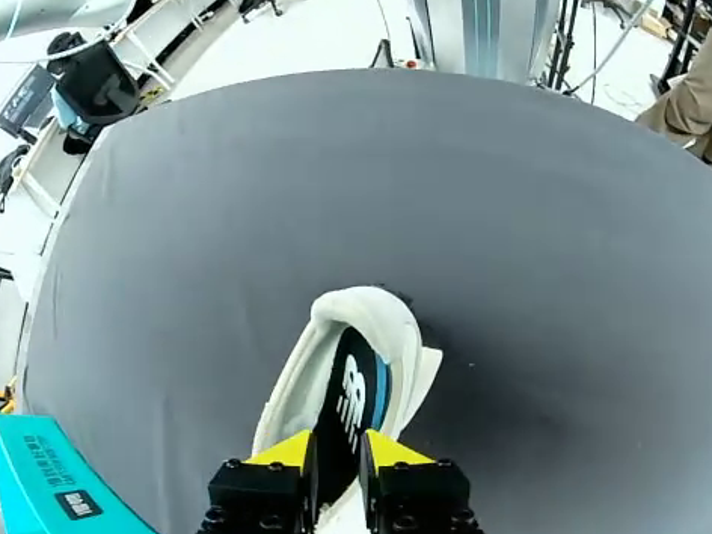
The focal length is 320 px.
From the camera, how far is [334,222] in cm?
30.4

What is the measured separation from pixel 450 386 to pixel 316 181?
23.7cm

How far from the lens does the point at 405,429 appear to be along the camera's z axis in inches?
8.83

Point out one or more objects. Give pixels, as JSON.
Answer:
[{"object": "shoe", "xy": [346, 395]}]

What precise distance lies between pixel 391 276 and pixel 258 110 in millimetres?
315

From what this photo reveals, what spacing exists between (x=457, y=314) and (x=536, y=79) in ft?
2.48

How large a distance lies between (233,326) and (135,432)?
20.0 centimetres

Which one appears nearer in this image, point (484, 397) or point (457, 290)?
point (484, 397)

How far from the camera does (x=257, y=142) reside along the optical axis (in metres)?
0.38

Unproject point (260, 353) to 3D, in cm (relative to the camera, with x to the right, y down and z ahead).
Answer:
(-8.8, 7.8, 27.5)

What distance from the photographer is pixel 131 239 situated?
1.260ft

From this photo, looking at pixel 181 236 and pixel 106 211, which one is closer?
pixel 181 236

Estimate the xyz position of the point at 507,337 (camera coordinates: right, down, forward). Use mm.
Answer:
(123, 53, 232)

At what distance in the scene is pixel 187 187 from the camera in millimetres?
383

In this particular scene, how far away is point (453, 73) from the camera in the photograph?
0.35 meters

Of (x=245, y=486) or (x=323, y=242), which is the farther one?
(x=323, y=242)

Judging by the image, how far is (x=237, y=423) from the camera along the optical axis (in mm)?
256

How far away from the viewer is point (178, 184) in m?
0.39
